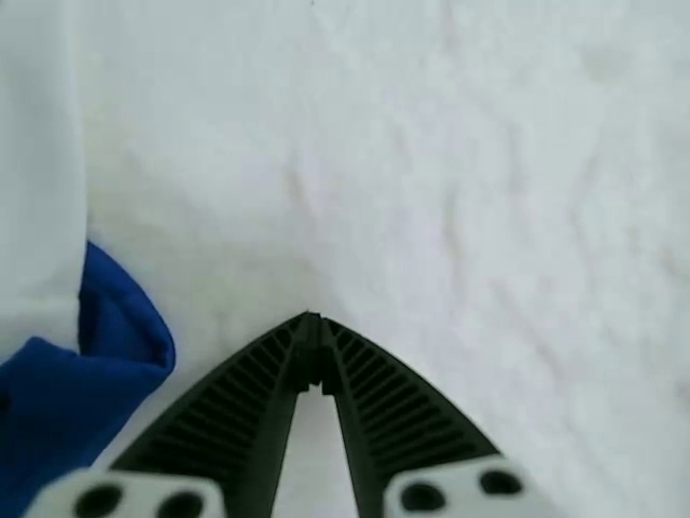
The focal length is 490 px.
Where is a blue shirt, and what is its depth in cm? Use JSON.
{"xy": [65, 399], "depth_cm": 10.9}
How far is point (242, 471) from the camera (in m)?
0.080
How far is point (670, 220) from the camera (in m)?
0.118
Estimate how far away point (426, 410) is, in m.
0.091
